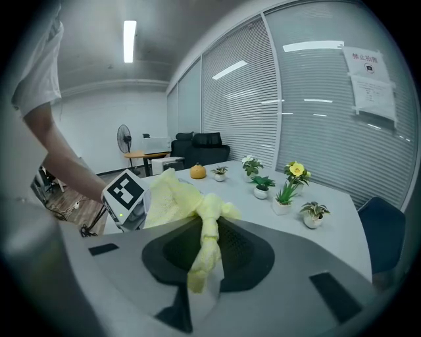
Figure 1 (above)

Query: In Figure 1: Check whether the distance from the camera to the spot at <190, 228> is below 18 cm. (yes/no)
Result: Yes
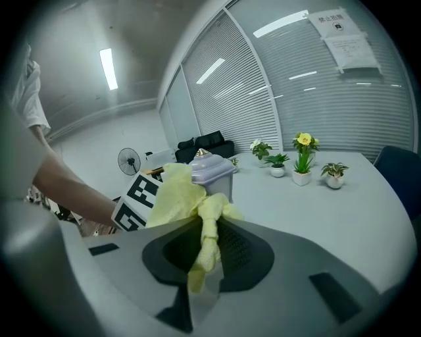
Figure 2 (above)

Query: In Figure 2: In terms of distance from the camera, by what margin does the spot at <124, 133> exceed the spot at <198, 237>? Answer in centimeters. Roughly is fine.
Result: 245
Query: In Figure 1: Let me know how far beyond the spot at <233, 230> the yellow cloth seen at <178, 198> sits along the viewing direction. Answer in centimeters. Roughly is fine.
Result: 3
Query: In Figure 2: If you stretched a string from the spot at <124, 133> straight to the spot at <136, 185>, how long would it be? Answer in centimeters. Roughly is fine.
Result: 377
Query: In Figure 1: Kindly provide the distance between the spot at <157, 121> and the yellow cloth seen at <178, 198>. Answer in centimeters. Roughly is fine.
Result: 371
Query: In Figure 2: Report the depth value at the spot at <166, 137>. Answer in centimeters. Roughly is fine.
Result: 322
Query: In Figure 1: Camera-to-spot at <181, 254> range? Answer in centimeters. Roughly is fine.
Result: 7
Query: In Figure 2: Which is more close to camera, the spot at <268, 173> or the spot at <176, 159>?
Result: spot at <268, 173>
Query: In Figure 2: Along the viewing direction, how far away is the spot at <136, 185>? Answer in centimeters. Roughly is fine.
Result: 13
